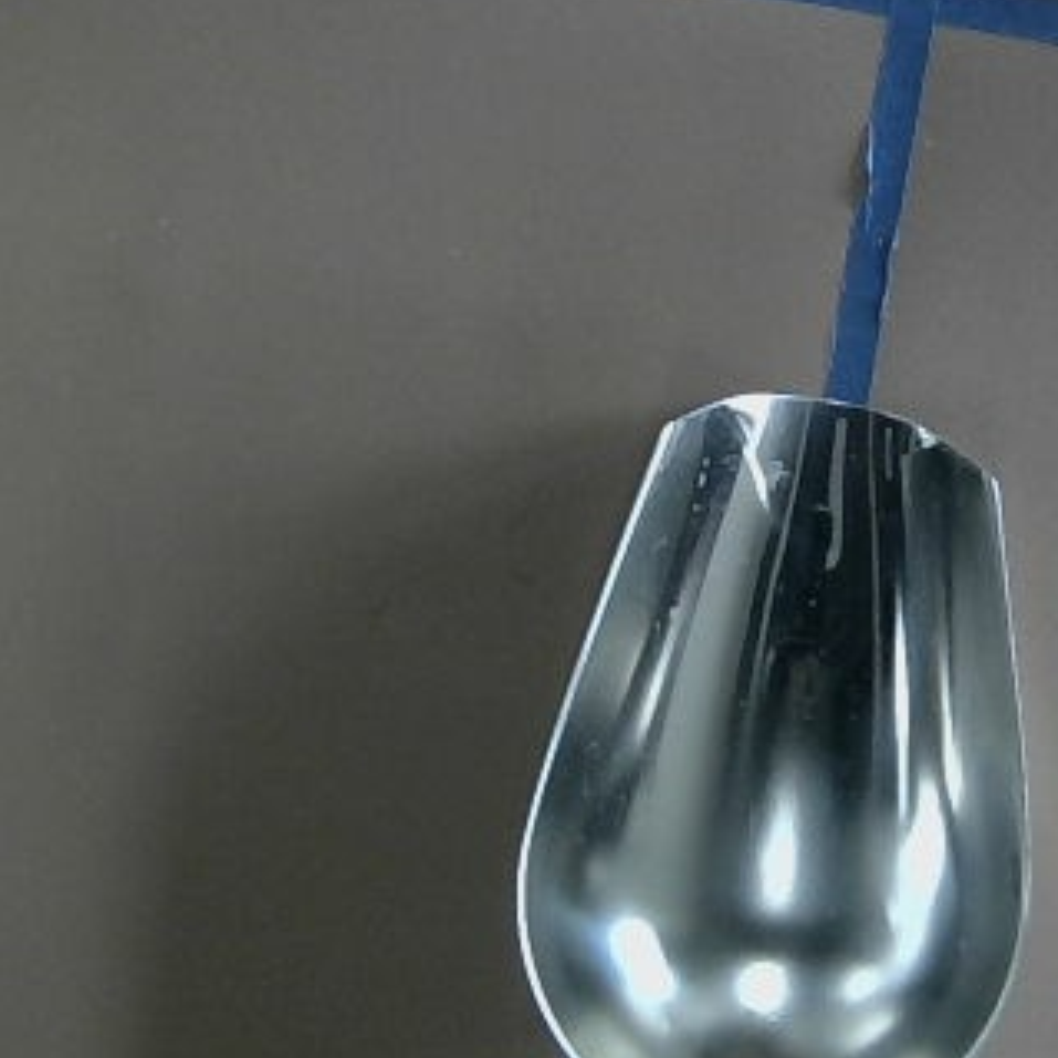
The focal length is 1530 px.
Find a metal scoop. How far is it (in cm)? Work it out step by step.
Position in the image: (774, 863)
Opposite edges: (539, 794), (1022, 915)
Span in pixels = √((1022 − 539)² + (915 − 794)²) = 498 px
Actual span ≈ 9.8 cm
Depth = focal length × actual span ÷ span in pixels = 1530 × 9.8 ÷ 498 = 30.1 cm
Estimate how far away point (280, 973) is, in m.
0.334
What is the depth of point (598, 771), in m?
0.302
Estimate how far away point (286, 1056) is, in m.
0.334
